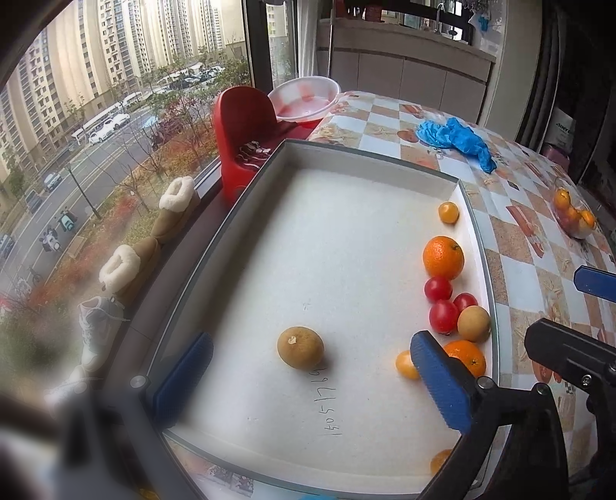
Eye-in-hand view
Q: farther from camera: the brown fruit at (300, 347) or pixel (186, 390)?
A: the brown fruit at (300, 347)
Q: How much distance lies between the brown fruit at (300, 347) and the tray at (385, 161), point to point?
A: 21.4 centimetres
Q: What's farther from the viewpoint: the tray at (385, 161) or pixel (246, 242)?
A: the tray at (385, 161)
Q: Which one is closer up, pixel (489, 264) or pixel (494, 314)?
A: pixel (494, 314)
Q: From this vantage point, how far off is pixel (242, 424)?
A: 11.9 centimetres
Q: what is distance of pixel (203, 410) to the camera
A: 12.2 centimetres
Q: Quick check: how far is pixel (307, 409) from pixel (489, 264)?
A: 21.6 centimetres
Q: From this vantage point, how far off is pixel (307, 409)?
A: 12.6 centimetres
